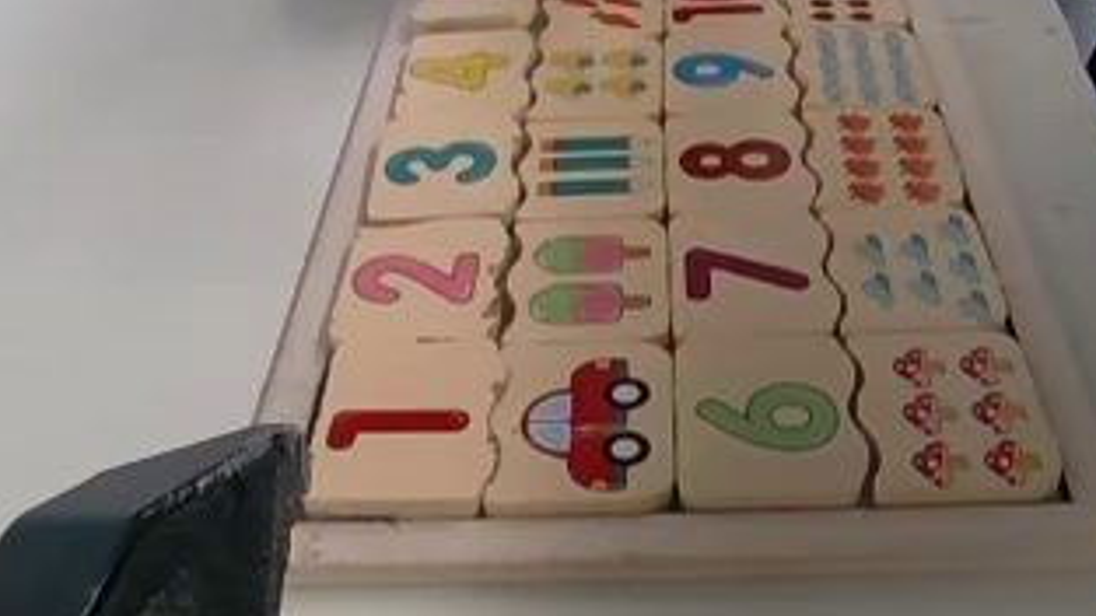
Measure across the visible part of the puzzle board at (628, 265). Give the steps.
True span ≈ 13.4 cm
Edges: (307, 272), (1031, 258)
Apparent span = √((1031 − 307)² + (272 − 258)²) = 724 px
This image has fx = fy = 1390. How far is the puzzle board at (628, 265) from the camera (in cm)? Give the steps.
Depth = focal length × true span / apparent span = 1390 × 13.4 / 724 = 25.7 cm
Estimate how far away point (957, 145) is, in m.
0.29
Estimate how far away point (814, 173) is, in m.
0.28
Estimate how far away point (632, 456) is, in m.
0.21
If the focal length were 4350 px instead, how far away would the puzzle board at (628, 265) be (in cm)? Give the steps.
Depth = focal length × true span / apparent span = 4350 × 13.4 / 724 = 80.5 cm
